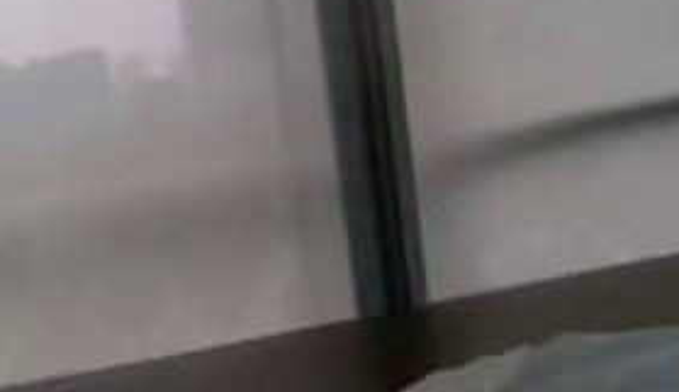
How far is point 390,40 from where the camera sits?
0.653 m

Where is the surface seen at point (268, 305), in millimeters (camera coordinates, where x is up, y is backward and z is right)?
(-92, -675, -61)

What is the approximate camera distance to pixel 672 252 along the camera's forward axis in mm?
764

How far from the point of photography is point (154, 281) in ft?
2.108

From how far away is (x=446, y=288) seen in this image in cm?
71.8

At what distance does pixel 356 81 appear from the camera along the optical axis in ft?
2.165

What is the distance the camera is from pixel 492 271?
727 mm

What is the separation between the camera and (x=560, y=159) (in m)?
0.731

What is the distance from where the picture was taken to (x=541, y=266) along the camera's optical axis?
29.19 inches

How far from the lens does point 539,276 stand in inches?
29.23
